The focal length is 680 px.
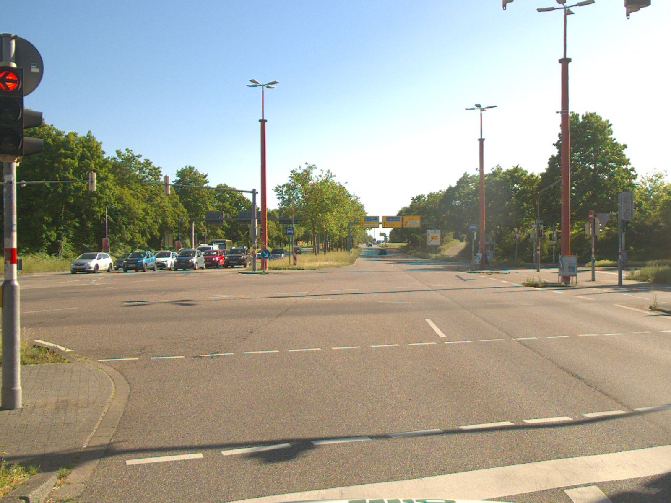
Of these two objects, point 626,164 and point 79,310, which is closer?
point 79,310

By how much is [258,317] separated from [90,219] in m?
62.9

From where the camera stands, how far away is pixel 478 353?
34.1 feet

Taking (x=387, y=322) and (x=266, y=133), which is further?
(x=266, y=133)

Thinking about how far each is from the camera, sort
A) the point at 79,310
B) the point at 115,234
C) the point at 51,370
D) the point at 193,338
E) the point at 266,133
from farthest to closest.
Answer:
the point at 115,234, the point at 266,133, the point at 79,310, the point at 193,338, the point at 51,370

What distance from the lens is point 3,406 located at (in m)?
6.89

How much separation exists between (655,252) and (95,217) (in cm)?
5751

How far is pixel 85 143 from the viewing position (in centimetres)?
6610

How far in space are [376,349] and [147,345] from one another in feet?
12.4

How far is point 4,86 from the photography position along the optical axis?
646 centimetres

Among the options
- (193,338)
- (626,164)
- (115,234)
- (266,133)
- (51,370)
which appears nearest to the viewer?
(51,370)

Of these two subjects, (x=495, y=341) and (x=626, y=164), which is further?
(x=626, y=164)

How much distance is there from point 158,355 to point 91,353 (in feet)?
3.29

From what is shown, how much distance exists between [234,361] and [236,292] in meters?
15.0

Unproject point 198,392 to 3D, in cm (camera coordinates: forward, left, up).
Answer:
(765, 152, -150)

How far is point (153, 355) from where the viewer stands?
10.3 metres

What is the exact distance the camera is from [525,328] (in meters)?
13.6

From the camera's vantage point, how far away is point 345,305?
18839 millimetres

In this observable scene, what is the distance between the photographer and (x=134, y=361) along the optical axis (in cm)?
971

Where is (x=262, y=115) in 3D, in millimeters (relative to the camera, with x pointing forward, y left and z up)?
(47992, 5146, 9167)

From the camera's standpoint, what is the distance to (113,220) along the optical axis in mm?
74664

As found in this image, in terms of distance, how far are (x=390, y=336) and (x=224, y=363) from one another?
11.8 feet

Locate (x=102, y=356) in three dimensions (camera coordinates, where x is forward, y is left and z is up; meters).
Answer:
(10.21, 3.45, -1.47)
